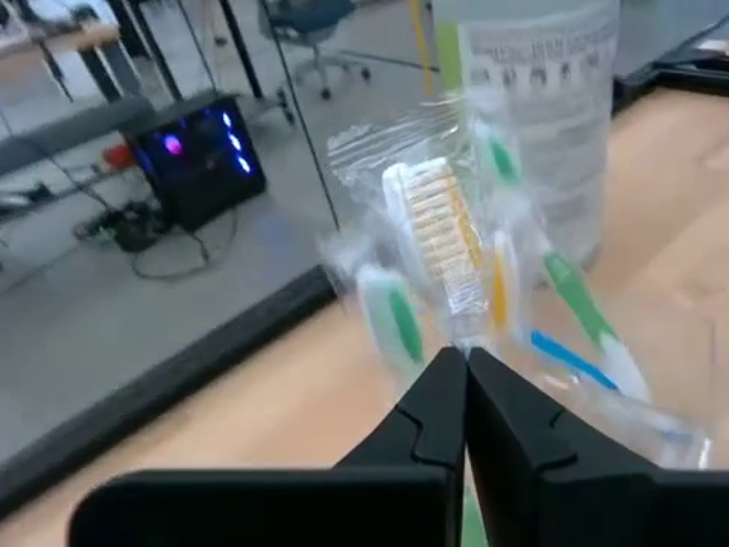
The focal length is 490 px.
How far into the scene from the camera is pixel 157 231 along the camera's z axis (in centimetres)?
239.7

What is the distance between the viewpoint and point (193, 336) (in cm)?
176.7

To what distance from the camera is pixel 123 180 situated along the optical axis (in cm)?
260.8

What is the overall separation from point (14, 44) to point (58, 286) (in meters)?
0.957

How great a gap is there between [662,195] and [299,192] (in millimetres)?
2138

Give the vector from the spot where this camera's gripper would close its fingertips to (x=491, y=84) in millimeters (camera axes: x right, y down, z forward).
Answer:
(50, -126, 163)

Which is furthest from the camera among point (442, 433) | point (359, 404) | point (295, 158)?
point (295, 158)

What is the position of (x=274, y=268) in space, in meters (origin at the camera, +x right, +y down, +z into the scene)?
(-0.349, -0.020, 1.977)

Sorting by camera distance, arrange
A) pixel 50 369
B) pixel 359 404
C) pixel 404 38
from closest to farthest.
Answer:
pixel 359 404 < pixel 50 369 < pixel 404 38

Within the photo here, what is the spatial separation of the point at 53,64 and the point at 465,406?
255.7cm

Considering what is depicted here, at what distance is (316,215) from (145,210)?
87.2cm

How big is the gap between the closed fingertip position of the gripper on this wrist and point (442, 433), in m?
0.042

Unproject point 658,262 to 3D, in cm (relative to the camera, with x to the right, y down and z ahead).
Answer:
(21.7, -0.8, 34.3)

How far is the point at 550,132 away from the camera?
0.910ft

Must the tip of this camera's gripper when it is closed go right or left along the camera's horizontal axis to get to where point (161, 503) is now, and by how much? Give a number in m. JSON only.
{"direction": "left", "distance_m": 0.036}

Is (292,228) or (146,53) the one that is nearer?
(292,228)

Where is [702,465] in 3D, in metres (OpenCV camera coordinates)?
(0.167, 0.095, 0.225)

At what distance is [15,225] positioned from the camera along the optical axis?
2.839m

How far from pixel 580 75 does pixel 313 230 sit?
191.3 cm

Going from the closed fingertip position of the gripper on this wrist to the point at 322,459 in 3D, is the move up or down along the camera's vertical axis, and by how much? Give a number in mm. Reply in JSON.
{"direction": "down", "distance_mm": 87}

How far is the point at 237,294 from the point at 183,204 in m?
0.666

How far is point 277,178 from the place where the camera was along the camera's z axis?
2.614 metres

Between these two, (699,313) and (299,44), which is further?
(299,44)

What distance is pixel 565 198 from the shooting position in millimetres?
305

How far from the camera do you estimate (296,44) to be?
3.670 metres

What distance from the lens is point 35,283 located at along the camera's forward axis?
2.322 metres
